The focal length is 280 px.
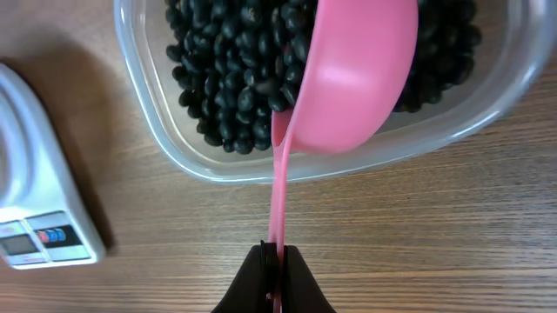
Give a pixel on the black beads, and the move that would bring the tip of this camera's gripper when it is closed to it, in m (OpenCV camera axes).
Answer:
(225, 78), offset (-0.024, -0.073, 0.044)

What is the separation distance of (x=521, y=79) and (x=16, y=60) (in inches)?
14.71

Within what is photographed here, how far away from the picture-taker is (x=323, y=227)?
0.203 meters

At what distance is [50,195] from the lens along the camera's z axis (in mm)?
260

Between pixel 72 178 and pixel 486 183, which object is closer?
pixel 486 183

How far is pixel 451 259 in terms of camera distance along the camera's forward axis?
0.586 feet

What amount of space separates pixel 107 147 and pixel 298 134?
0.714ft

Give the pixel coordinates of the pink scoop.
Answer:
[349, 70]

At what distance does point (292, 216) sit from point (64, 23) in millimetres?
247

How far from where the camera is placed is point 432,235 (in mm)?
179

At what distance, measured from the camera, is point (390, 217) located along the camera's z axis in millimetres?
185

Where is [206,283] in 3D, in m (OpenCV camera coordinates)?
(-0.062, 0.116, 0.255)

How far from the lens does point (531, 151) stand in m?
0.151

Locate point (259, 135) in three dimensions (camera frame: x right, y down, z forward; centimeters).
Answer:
(-0.8, -1.0, 13.9)

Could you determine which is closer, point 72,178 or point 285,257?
point 285,257

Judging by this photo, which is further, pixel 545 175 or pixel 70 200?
pixel 70 200

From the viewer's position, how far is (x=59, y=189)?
0.255 meters

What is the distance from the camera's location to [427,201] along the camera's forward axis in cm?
17.5

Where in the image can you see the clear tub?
(218, 165)

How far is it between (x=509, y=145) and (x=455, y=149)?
0.085 feet
